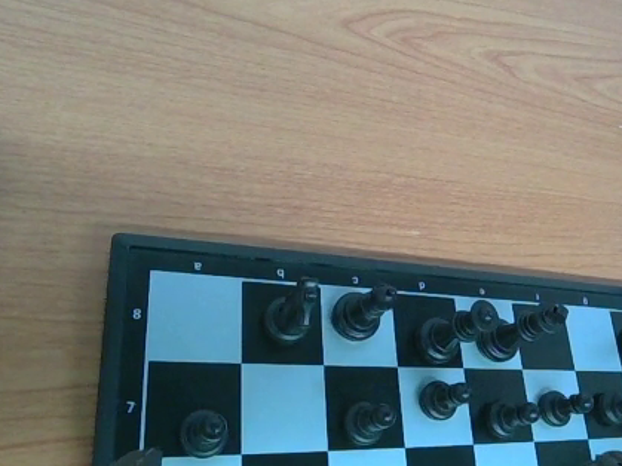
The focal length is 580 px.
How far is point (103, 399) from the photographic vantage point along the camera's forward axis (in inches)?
7.46

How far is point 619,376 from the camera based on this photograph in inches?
10.47

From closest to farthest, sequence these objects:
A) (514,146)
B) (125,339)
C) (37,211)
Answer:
(125,339)
(37,211)
(514,146)

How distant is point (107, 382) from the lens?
0.630 feet

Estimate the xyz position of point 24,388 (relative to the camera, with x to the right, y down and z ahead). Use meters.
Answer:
(-0.094, 0.052, 0.198)

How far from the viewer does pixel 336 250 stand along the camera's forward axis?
260 millimetres

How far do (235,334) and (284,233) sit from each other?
0.192 ft

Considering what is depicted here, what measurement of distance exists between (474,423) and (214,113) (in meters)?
0.18

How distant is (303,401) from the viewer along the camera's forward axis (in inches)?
8.26

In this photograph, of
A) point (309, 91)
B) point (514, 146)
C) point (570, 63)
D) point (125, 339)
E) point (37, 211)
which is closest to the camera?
point (125, 339)

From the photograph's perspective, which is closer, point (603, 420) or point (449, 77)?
point (603, 420)

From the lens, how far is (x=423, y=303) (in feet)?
0.80

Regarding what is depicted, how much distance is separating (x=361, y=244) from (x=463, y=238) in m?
0.06

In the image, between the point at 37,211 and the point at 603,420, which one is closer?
the point at 37,211

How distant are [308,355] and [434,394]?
2.04 inches

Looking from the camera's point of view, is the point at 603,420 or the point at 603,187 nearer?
the point at 603,420

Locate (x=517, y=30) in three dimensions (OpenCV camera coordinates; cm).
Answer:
(13.5, -13.2, 37.6)

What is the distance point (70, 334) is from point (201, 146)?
0.315 ft

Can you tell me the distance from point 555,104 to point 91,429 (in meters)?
0.32

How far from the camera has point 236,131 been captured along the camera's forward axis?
0.27 m

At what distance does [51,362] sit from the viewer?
20.4 cm

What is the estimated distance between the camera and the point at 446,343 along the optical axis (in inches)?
8.91

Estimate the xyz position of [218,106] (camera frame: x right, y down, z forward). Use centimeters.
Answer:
(-4.1, -5.7, 27.2)
